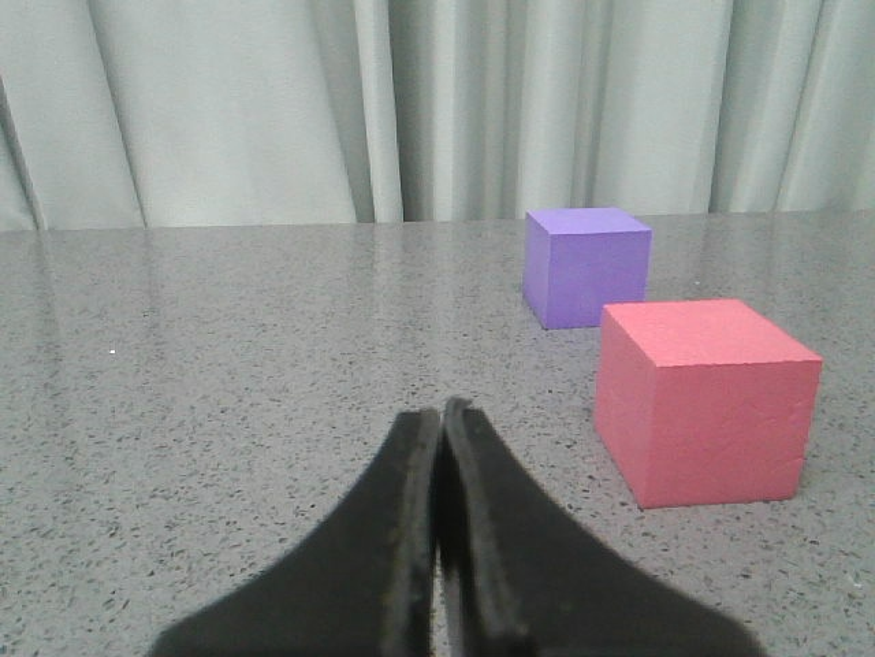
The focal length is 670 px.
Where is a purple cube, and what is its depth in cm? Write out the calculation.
Position in the image: (588, 253)
Endpoints: (525, 268), (647, 268)
Size in pixels = 647 - 525 = 122 px
Real size: about 7.8 cm
Depth = focal length * real size / size in pixels = 670 * 7.8 / 122 = 42.8 cm
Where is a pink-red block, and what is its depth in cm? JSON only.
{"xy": [706, 390], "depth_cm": 23.5}
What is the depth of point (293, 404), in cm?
32.4
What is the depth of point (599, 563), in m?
0.070
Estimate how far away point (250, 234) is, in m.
0.611
